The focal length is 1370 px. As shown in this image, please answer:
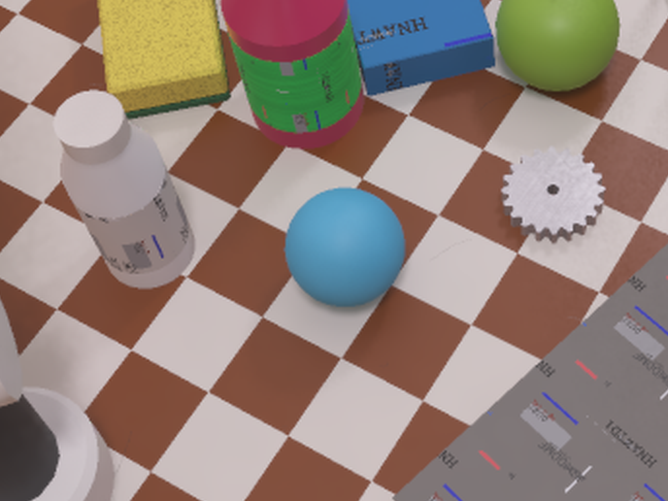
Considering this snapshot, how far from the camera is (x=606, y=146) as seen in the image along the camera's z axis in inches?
27.54

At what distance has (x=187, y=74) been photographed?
72.0cm

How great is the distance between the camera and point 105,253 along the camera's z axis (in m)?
0.67

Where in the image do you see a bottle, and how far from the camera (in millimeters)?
[123, 191], 621 millimeters

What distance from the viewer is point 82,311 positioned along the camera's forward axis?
68.8 cm

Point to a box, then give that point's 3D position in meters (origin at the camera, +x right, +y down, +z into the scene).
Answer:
(414, 12), at (0.043, -0.125, 0.725)

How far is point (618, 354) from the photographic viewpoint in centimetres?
62.1

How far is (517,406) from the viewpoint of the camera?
61.4 cm

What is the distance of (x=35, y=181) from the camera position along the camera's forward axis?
0.73 m
